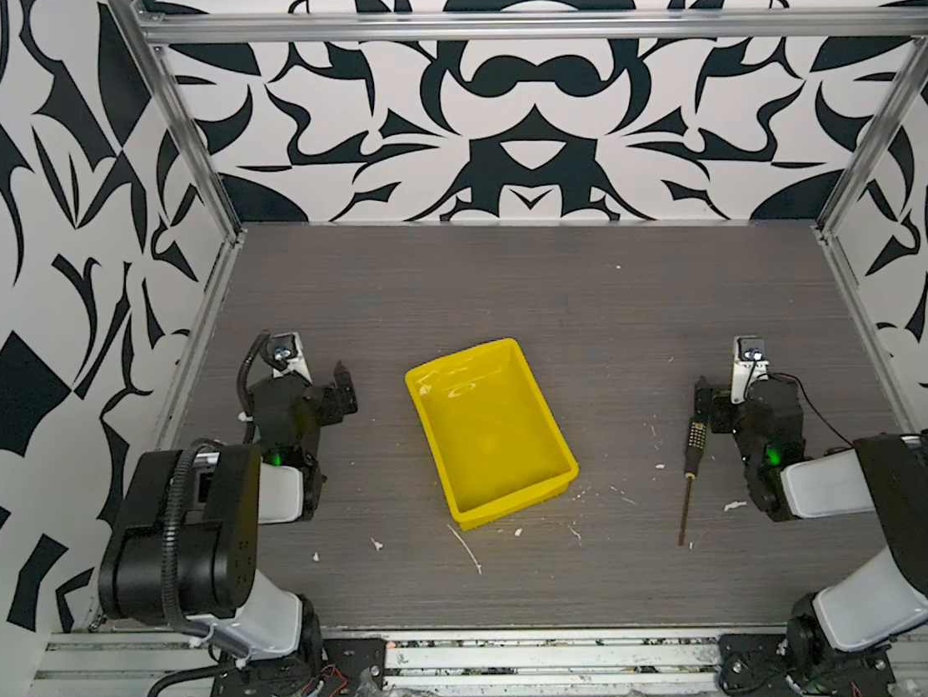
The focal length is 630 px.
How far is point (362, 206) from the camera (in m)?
1.243
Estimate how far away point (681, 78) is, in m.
1.049
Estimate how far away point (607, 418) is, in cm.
98.1
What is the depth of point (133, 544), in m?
0.459
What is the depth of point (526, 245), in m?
1.254
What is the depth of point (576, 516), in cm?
87.7
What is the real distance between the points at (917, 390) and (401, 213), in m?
0.964
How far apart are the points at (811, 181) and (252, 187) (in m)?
1.066
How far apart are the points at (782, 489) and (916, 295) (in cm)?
52.1
